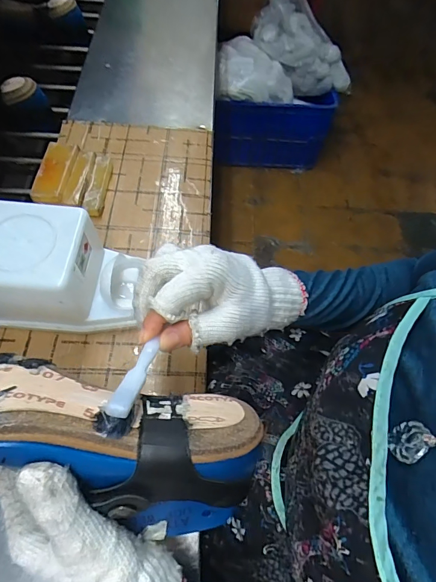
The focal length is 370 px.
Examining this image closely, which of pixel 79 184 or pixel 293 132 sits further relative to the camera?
pixel 293 132

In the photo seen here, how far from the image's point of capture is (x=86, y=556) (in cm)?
20.2

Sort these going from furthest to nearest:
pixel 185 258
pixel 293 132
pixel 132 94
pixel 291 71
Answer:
pixel 293 132
pixel 291 71
pixel 132 94
pixel 185 258

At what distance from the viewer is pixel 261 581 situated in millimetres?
331

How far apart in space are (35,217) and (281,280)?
249 mm

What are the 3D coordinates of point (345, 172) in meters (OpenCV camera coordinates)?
(0.610, -0.564, 1.758)

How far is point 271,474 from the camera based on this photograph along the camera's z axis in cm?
33.8

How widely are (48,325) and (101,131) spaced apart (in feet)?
1.08

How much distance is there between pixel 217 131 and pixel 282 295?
53.74 inches

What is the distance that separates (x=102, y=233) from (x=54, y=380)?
289 millimetres

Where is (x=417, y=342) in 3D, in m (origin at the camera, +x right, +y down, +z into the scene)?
(0.115, 0.030, 0.212)

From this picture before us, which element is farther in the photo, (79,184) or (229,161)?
(229,161)

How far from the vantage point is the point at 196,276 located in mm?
267

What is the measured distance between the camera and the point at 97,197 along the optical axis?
491 mm

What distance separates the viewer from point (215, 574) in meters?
0.36

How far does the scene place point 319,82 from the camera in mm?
1450

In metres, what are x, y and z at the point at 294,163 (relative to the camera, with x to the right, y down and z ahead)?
(0.353, -0.590, 1.706)

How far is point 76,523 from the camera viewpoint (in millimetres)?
198

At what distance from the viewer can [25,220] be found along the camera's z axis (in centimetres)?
36.3

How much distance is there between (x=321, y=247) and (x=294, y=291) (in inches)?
49.42

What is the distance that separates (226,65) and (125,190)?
1.03m

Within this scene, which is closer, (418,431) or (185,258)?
(418,431)

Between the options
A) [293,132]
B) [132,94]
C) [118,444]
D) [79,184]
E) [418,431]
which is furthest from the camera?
[293,132]
